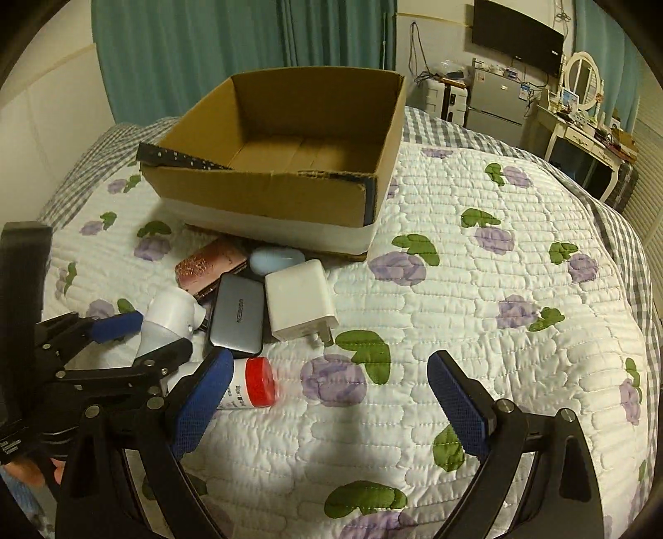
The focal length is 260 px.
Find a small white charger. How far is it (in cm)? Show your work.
Position in the image: (300, 306)
Edge pixels: (268, 316), (331, 299)
Apparent span = √((331 − 268)² + (316 − 299)²) = 65 px
Actual span ≈ 4.9 cm
Distance from the camera = focal length × actual span ÷ apparent span = 260 × 4.9 ÷ 65 = 19.6 cm
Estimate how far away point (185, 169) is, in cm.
15.9
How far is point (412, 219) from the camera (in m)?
0.252
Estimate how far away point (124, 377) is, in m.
0.097
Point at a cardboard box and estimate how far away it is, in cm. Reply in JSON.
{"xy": [307, 141], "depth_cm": 31.4}
